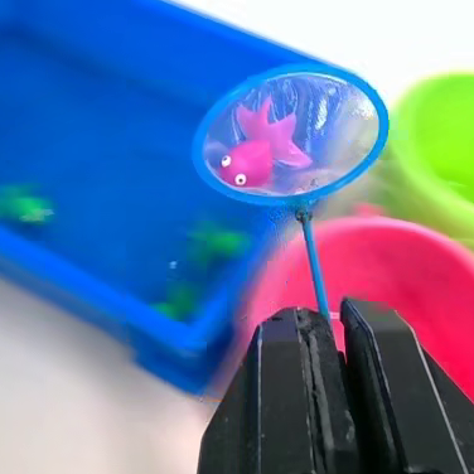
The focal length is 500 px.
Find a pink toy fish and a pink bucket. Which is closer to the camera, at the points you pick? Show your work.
Pink toy fish: pixel (246, 168), depth: about 18.4 cm
Pink bucket: pixel (397, 264), depth: about 23.5 cm
Compare the depths: 18.4 < 23.5
Closer to the camera: pink toy fish
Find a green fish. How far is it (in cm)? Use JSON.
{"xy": [14, 203], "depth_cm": 29.1}
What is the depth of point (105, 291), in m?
0.21
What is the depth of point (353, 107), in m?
0.18
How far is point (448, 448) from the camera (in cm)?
5.8
